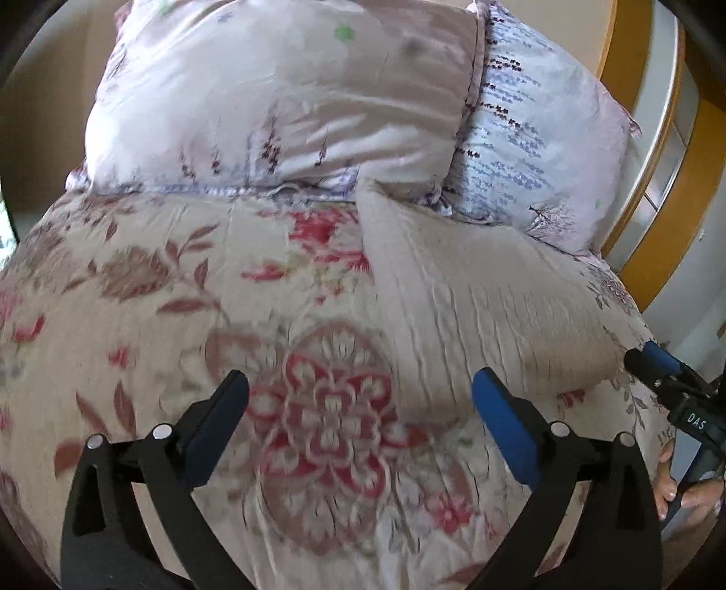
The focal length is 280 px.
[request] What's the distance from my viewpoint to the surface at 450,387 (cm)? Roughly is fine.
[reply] roughly 14 centimeters
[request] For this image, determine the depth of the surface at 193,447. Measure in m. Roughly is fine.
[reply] roughly 0.06 meters
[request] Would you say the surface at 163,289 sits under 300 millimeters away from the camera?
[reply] yes
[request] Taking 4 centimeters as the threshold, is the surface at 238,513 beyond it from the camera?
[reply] yes
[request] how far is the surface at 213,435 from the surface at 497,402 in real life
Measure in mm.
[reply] roughly 97 millimeters
